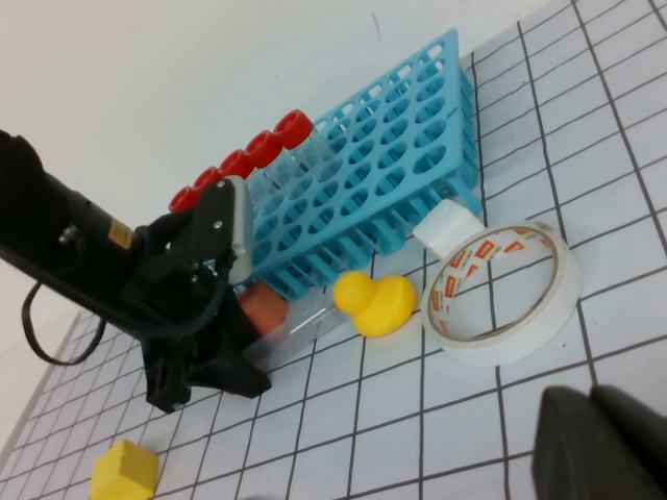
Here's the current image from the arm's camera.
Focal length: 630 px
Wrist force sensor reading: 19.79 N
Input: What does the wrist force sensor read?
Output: 19.79 N
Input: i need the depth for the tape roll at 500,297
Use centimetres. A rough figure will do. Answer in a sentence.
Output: The tape roll at 500,297 has a depth from the camera of 34 centimetres.
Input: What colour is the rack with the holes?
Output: The rack is light blue.
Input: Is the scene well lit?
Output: Yes, the scene is evenly and clearly lit.
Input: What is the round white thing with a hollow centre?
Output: A roll of tape
